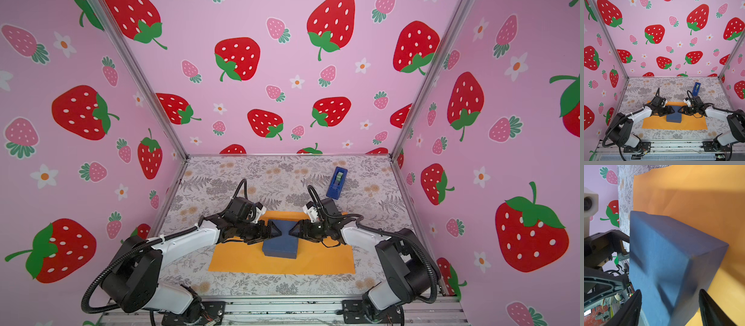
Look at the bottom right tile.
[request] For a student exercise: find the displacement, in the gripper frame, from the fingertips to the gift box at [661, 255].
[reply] Travel 0.7 cm to the left, 3.8 cm up and 1.2 cm forward.
